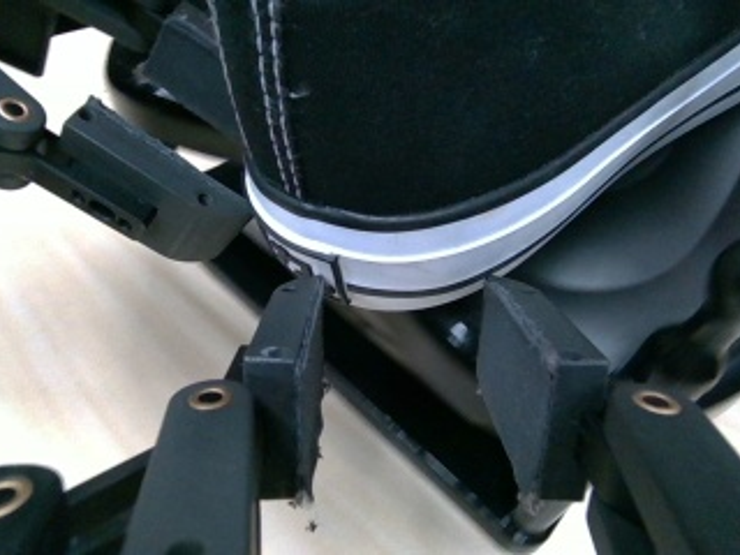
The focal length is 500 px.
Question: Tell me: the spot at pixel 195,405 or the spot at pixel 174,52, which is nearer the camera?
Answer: The spot at pixel 195,405 is in front.

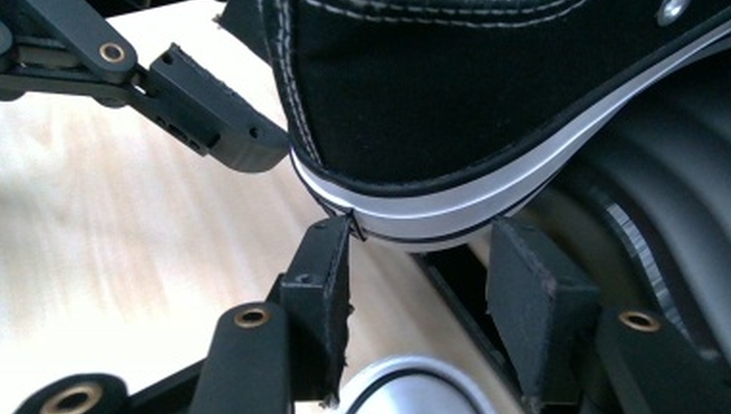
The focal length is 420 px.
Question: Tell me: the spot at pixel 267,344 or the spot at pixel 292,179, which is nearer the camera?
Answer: The spot at pixel 267,344 is in front.

